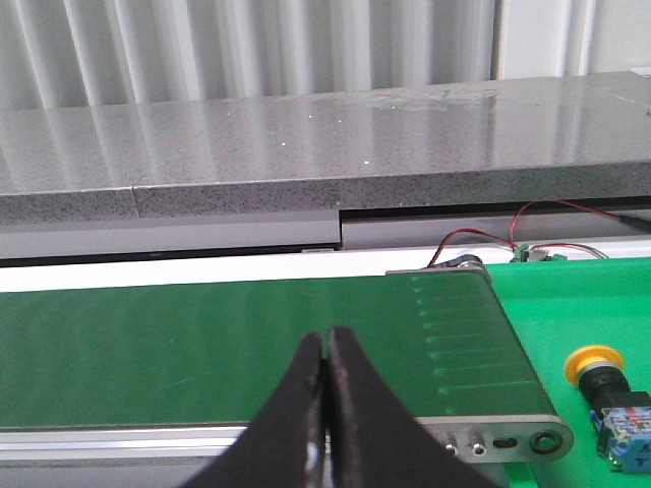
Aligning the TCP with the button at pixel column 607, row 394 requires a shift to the right.
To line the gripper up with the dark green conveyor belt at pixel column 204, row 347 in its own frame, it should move 3.2 inches left and 4.5 inches down.
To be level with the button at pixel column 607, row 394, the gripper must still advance 6.6 inches.
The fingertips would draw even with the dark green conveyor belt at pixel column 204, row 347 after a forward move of 7.2 inches.
